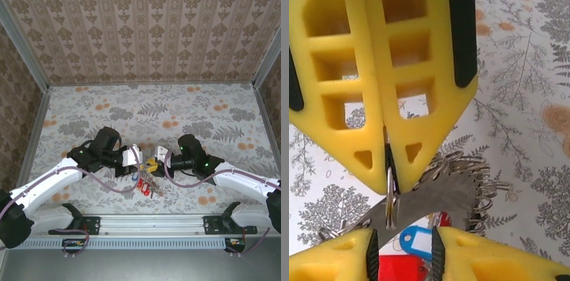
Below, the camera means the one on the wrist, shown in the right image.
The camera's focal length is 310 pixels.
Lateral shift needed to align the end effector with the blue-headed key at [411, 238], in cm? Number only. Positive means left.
-0.8
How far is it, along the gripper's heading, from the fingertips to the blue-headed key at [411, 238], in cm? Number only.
11.3
